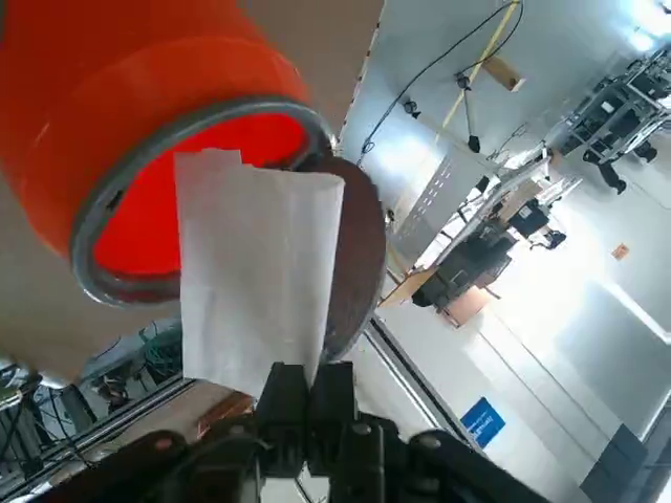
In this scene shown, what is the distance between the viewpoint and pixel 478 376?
13.121 ft

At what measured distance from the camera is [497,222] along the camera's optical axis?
2.354 metres

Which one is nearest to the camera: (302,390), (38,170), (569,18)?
(302,390)

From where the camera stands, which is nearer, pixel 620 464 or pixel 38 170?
pixel 38 170

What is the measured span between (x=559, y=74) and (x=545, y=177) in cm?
199.4

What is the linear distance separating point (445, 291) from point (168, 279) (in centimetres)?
268.6

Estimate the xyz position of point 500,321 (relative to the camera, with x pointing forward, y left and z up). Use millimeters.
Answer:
(4252, -1702, -688)

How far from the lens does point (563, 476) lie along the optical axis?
3875mm

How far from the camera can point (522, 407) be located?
4.006 m

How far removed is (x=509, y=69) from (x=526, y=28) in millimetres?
315

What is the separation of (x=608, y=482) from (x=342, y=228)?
5.075m

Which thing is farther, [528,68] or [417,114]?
[528,68]

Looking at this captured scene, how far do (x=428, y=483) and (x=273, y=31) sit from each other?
1.419ft

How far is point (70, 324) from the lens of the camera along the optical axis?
570 mm

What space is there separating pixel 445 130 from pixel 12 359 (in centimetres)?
235.0

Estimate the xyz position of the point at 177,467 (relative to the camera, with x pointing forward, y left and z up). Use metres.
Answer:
(0.090, 0.036, -0.047)

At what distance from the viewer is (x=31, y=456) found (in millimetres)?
1104

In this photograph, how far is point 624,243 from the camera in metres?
4.785

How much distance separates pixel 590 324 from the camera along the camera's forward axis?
4389 mm

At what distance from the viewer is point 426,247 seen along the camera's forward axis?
284.6 centimetres

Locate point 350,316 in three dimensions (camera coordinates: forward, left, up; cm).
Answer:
(21.3, -0.6, -3.2)

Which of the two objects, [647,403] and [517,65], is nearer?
[517,65]

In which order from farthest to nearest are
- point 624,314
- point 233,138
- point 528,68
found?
1. point 624,314
2. point 528,68
3. point 233,138
